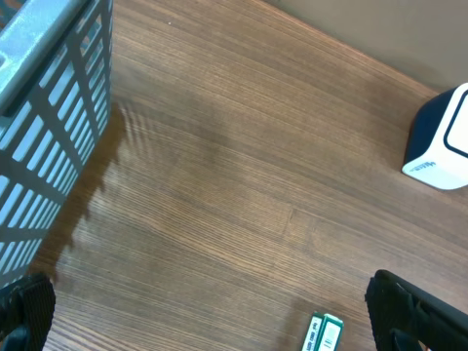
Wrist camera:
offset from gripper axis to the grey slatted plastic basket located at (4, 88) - 6.9 centimeters to the left, 5.3 centimeters up
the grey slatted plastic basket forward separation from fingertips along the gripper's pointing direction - 3.6 centimeters
